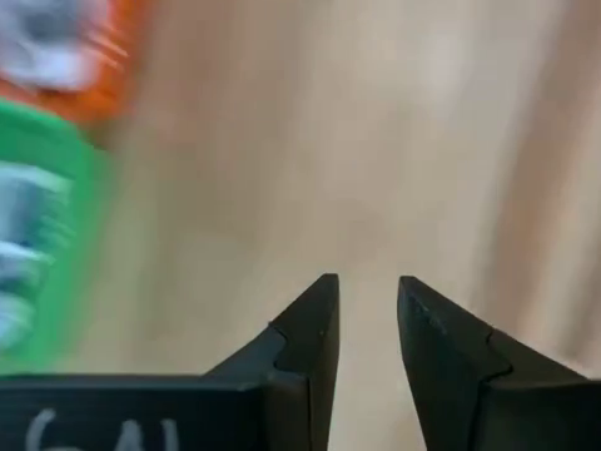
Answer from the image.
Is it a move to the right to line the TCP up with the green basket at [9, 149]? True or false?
false

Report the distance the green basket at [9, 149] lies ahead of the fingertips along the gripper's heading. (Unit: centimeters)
12.2 cm forward.

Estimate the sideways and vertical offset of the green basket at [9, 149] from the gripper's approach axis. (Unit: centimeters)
18.9 cm left and 2.2 cm up.

